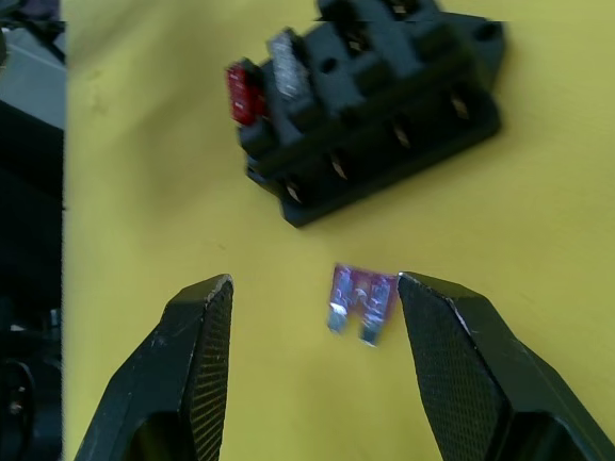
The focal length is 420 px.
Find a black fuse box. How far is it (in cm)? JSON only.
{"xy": [360, 101], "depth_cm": 10.1}
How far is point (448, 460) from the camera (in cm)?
7.4
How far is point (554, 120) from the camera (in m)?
0.10
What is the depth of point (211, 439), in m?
0.07
